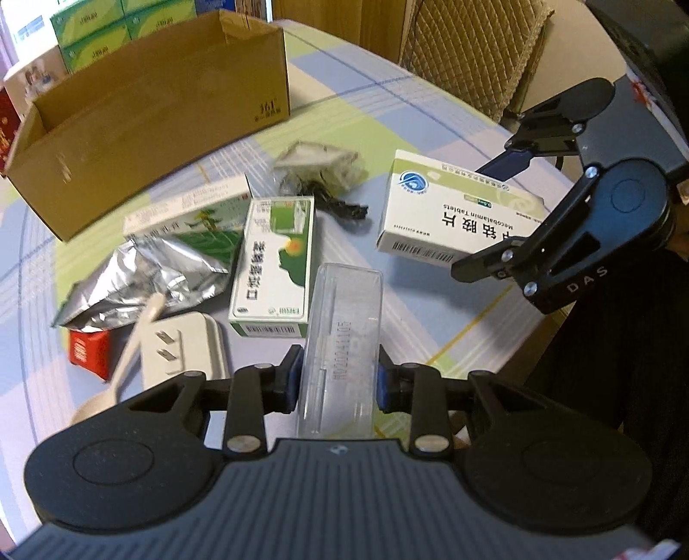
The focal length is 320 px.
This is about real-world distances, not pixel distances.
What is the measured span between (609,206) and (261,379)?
15.6 centimetres

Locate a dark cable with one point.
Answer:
[331, 203]

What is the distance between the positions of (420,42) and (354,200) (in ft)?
2.682

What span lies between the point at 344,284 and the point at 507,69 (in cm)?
81.6

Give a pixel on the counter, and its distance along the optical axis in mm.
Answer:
(431, 302), 240 mm

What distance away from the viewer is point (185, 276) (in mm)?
207

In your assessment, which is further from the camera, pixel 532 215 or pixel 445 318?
pixel 445 318

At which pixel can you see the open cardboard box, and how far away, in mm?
(151,125), 253 mm

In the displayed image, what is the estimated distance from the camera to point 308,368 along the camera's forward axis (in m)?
0.120

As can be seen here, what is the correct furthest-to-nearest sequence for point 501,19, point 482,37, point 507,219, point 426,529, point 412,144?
point 482,37 > point 501,19 > point 412,144 > point 507,219 > point 426,529

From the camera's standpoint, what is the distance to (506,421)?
62 mm

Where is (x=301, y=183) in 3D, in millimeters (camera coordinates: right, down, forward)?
(-33, -78, 269)

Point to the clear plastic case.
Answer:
(340, 345)

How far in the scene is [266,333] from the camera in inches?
8.49

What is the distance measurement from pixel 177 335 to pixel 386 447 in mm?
177

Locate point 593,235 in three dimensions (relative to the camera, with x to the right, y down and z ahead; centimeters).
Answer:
(10.6, -1.6, 10.2)

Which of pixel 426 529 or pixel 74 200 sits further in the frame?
pixel 74 200

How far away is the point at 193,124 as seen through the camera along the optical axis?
285 mm

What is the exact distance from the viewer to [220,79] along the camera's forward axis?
0.262 metres

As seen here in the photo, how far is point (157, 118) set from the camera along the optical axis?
252 millimetres

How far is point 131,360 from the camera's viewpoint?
20.2 centimetres
